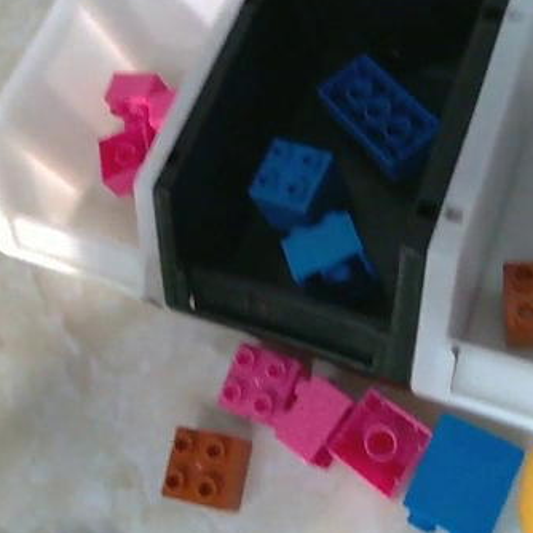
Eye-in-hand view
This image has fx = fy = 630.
Which answer, left or right, is the true side of the gripper where the blue lego @ 460,490 sits in the camera view?
a) right b) left
a

If only the left half of the picture were kept, would the blue lego @ 460,490 be cropped out?
a) no b) yes
b

